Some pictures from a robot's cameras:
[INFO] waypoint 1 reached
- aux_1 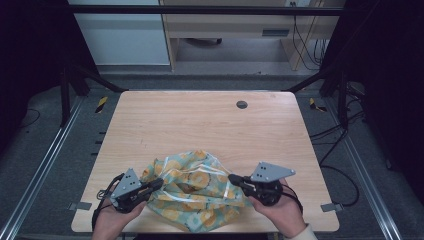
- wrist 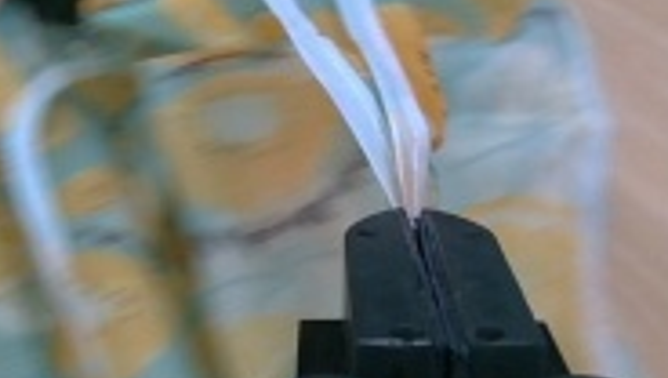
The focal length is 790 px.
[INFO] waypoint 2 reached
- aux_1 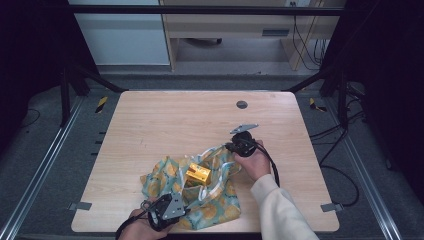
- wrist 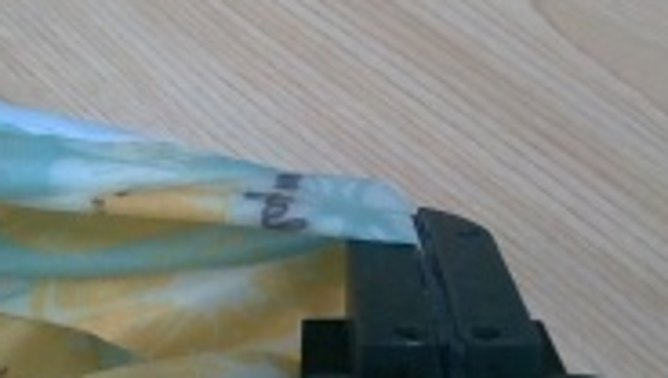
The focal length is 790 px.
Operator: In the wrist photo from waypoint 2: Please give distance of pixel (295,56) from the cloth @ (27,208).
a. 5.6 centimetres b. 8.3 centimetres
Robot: b
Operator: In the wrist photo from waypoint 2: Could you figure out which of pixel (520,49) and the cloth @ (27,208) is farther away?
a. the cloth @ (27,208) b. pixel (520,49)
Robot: b
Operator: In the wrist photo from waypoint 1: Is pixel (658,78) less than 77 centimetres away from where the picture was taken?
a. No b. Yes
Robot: b
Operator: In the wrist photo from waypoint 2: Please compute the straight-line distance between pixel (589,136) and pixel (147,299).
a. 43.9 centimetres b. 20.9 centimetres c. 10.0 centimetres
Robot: c
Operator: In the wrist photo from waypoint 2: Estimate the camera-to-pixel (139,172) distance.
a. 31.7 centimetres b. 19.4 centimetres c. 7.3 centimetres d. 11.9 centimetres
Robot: d
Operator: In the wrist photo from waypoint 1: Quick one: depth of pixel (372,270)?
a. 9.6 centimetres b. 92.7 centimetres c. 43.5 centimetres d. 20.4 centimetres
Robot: a
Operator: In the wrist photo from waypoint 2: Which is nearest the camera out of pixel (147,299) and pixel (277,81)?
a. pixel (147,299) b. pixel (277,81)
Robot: a
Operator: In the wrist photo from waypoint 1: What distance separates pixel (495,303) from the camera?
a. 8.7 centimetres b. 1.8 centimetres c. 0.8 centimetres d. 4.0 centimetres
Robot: a
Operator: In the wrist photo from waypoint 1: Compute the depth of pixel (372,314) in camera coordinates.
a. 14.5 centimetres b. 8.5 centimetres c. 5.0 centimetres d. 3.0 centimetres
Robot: b
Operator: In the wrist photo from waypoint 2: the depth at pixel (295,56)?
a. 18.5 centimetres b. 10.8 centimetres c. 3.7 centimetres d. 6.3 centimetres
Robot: a
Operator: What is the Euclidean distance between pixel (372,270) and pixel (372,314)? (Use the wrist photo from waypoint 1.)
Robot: 1.1 centimetres
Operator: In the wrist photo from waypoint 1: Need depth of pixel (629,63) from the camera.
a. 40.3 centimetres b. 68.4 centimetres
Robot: a
